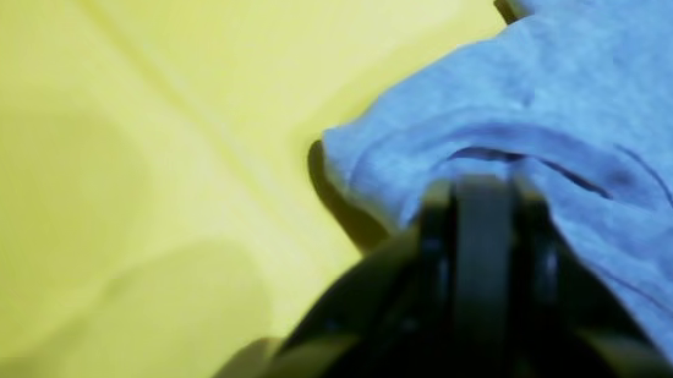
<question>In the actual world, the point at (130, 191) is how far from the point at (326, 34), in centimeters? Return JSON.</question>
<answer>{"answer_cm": 8.5}</answer>
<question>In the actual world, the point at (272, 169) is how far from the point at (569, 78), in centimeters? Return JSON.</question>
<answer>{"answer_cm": 12.0}</answer>
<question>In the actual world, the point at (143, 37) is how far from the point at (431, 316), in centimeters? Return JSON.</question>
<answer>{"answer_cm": 14.2}</answer>
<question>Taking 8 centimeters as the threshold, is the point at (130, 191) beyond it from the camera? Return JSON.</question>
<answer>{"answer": true}</answer>
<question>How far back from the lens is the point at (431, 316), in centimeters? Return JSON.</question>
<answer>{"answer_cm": 9.2}</answer>
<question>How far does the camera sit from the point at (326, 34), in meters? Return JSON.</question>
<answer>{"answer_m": 0.232}</answer>
